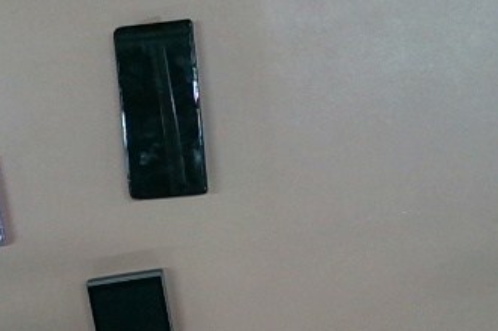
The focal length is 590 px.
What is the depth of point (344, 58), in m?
0.522
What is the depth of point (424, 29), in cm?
51.5
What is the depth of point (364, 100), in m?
0.526
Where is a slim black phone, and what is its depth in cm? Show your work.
Pixel: (155, 53)
Endpoints: (152, 24), (169, 196)
Apparent size = √((169 - 152)² + (196 - 24)²) = 173 px
True size ≈ 15.3 cm
Distance = focal length · true size / apparent size = 590 · 15.3 / 173 = 52.2 cm
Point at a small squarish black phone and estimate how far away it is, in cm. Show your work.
Pixel: (127, 303)
Endpoints: (93, 323), (168, 312)
Apparent size = √((168 - 93)² + (323 - 312)²) = 76 px
True size ≈ 7.1 cm
Distance = focal length · true size / apparent size = 590 · 7.1 / 76 = 55.1 cm
